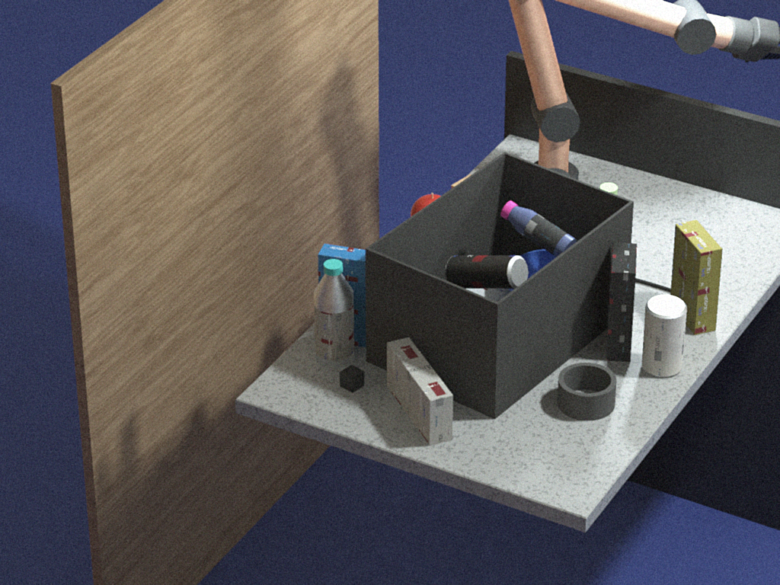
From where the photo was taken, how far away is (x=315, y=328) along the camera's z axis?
4181mm

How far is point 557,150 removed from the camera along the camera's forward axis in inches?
181.04

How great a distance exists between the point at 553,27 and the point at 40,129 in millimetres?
1377

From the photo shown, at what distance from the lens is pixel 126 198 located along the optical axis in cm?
423.0

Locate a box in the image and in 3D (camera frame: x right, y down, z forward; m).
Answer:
(420, 391), at (0.047, 0.154, 4.012)

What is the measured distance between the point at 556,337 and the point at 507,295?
0.677ft

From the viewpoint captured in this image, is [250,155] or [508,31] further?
[508,31]

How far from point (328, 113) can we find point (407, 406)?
885mm

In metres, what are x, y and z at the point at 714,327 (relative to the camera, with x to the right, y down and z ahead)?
(0.540, 0.058, 4.283)

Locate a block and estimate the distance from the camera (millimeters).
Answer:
(352, 378), 4128 millimeters

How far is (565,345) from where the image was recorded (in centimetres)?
419.3

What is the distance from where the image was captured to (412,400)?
159.66 inches

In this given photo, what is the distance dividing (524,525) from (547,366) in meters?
0.89

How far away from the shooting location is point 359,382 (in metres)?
4.15

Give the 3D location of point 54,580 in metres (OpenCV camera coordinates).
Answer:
(-0.633, 0.544, 4.857)

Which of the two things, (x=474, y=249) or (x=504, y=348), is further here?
(x=474, y=249)

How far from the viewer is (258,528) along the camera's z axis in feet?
16.36

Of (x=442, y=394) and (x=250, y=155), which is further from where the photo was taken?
(x=250, y=155)

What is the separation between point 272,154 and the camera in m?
4.64
